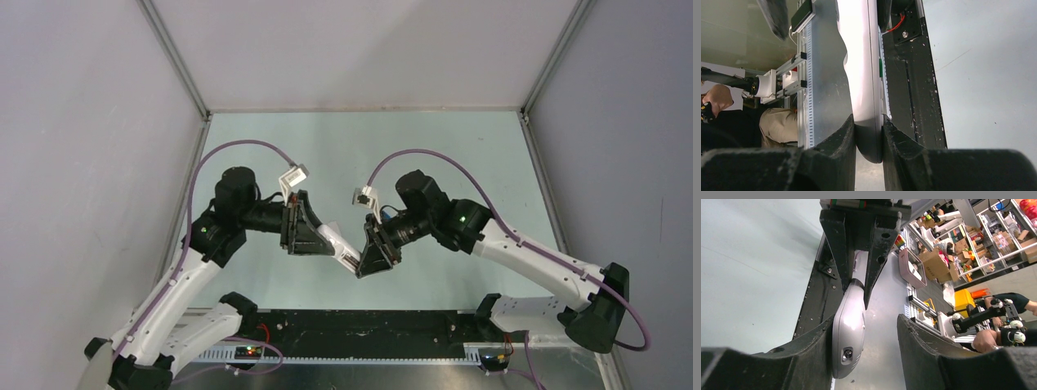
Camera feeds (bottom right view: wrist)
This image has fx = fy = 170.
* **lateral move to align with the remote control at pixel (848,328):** 1.2 centimetres left
